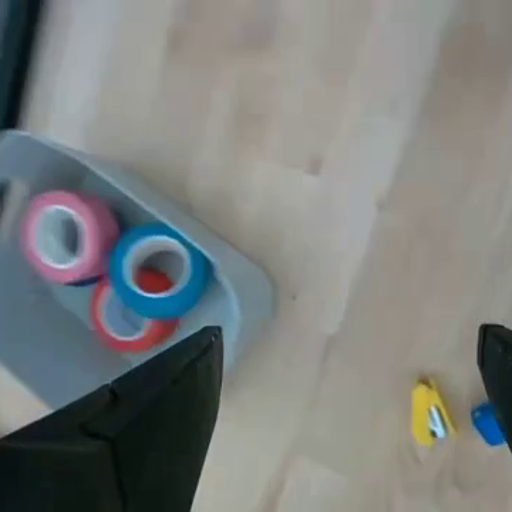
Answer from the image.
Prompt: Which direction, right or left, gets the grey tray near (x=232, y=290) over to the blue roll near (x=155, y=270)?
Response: Left.

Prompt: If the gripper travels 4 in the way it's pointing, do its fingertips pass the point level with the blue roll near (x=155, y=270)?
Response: No.

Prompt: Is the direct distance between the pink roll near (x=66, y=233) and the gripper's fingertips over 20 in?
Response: No.

